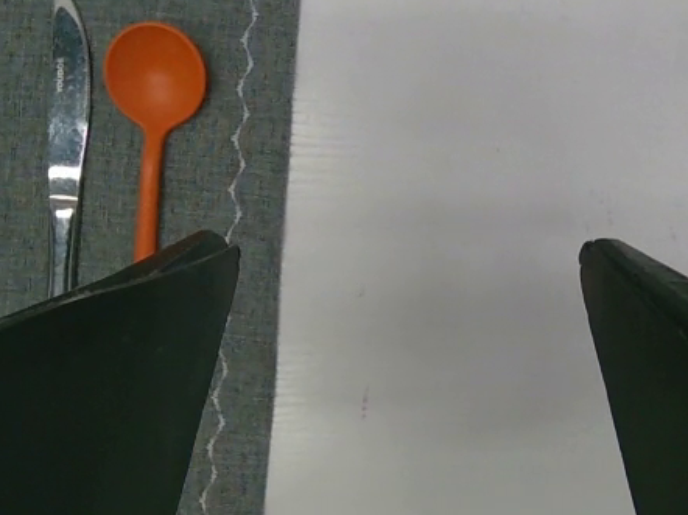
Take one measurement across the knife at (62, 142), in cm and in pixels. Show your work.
True size ≈ 1.5 cm
Edge pixels: (49, 142), (86, 143)
Apparent size = √((86 − 49)² + (143 − 142)²) = 37 px
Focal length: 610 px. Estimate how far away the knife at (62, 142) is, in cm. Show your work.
Distance = focal length × true size / apparent size = 610 × 1.5 / 37 = 24.7 cm
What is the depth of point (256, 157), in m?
0.27
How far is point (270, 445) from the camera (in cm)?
26.5
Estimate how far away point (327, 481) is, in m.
0.27
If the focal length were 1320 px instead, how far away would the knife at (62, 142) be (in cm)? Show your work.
Distance = focal length × true size / apparent size = 1320 × 1.5 / 37 = 53.5 cm
